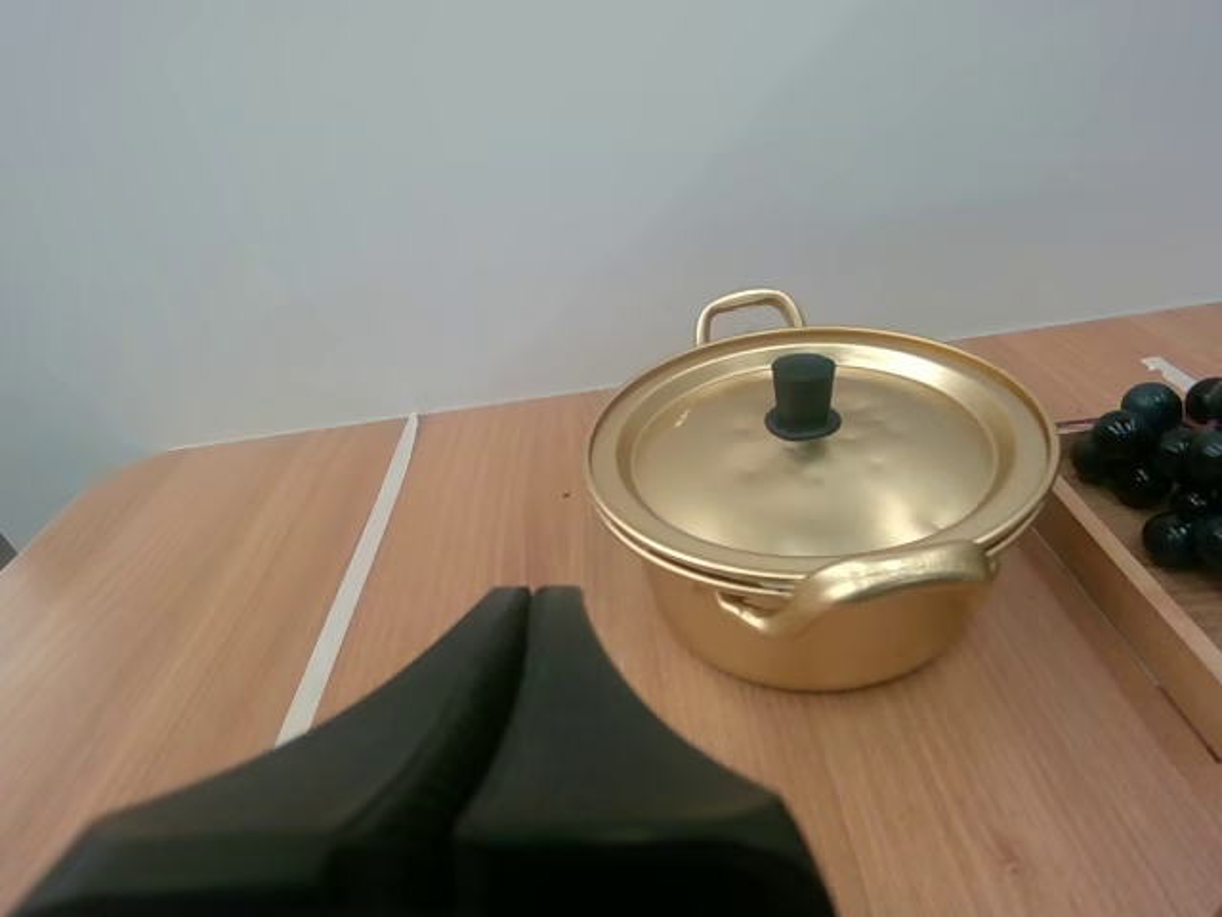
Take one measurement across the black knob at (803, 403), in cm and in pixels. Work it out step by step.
True span ≈ 3.1 cm
Edges: (803, 354), (803, 440)
Span in the image = 440 - 354 = 86 px
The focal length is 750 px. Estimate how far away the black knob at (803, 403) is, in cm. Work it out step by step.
Depth = focal length × true span / span in the image = 750 × 3.1 / 86 = 27.0 cm
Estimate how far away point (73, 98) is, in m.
0.39
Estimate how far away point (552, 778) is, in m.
0.06
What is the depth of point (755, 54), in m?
0.39
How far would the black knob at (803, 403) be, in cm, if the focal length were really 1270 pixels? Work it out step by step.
Depth = focal length × true span / span in the image = 1270 × 3.1 / 86 = 45.8 cm
